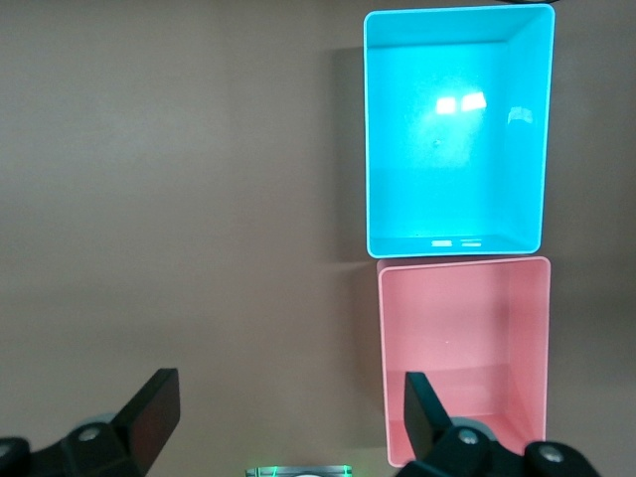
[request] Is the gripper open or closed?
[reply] The gripper is open, as its two fingers are spread apart.
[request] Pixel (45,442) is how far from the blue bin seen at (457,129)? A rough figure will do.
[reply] Approximately 906 millimetres
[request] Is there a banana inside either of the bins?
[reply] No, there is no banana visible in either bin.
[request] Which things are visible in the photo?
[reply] A blue bin, a pink bin, two black gripper fingers and a partly visible item with a green edge at the bottom are in view, along with a small part of a dark object at the top edge.
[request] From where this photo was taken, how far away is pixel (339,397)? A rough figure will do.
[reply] Approximately 672 millimetres
